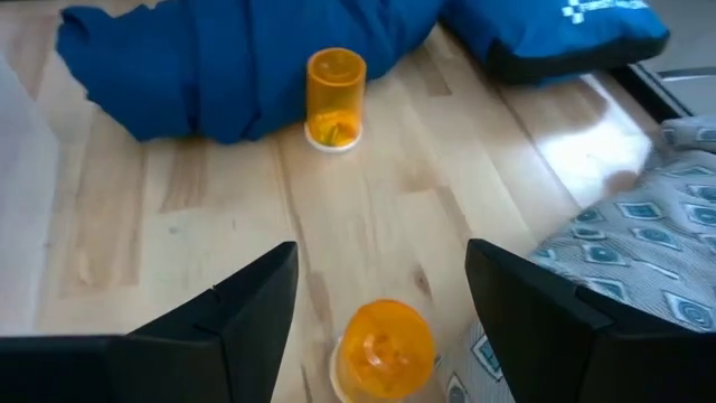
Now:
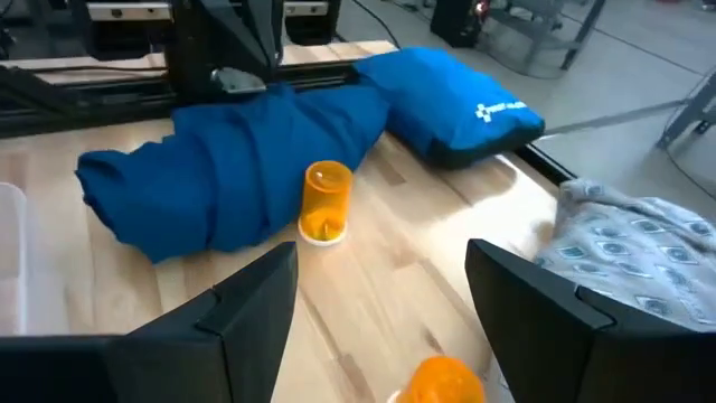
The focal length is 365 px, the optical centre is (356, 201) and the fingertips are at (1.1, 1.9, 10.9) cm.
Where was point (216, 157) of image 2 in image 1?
[200, 27]
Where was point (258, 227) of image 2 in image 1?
[250, 119]
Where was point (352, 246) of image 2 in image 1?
[362, 158]
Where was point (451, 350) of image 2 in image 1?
[441, 296]
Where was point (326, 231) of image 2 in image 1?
[334, 136]
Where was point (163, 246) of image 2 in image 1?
[146, 125]
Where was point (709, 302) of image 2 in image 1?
out of view
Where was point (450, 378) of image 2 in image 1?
[398, 332]
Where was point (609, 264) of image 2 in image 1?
[689, 236]
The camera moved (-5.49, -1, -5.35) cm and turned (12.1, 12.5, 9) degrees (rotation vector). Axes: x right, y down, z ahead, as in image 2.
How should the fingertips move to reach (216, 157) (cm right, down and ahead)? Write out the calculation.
Match in image 1: (200, 27)
Lens distortion: small
Corrected for the turn = (200, 27) rotated by (-12.1, -12.5, -9) degrees = (88, 132)
Parallax in x = 88 − 216 = -128 px
Pixels from centre = 88 − 356 = -268 px
Depth = (focal length × move right − pixels from centre × move ahead) / parallax = (365 × (-5.49) − (-268) × (-5.35)) / (-128) = (-2003.85 − 1433.8) / (-128) = -3437.65 / (-128) = 26.9 cm
Right of the camera = (x − centre x) × depth / focal length = (216 − 356) × 26.9 / 365 = -10.3 cm
Down from the camera = (y − centre y) × depth / focal length = (157 − 201) × 26.9 / 365 = -3.2 cm
Offset = (right, down, depth) − fingertips = (-10.3, -3.2, 26.9) − (1.1, 1.9, 10.9) = (-11.4, -5.1, 16.0) cm
Would closing now pinch that exact spot? no
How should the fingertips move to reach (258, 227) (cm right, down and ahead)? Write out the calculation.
Match in image 1: (250, 119)
Lens distortion: small
Corrected for the turn = (250, 119) rotated by (-12.1, -12.5, -9) degrees = (153, 219)
Parallax in x = 153 − 258 = -105 px
Pixels from centre = 153 − 356 = -203 px
Depth = (focal length × move right − pixels from centre × move ahead) / parallax = (365 × (-5.49) − (-203) × (-5.35)) / (-105) = (-2003.85 − 1086.05) / (-105) = -3089.9 / (-105) = 29.4 cm
Right of the camera = (x − centre x) × depth / focal length = (258 − 356) × 29.4 / 365 = -7.9 cm
Down from the camera = (y − centre y) × depth / focal length = (227 − 201) × 29.4 / 365 = 2.1 cm
Offset = (right, down, depth) − fingertips = (-7.9, 2.1, 29.4) − (1.1, 1.9, 10.9) = (-9.0, 0.2, 18.5) cm
Would closing now pinch that exact spot? no
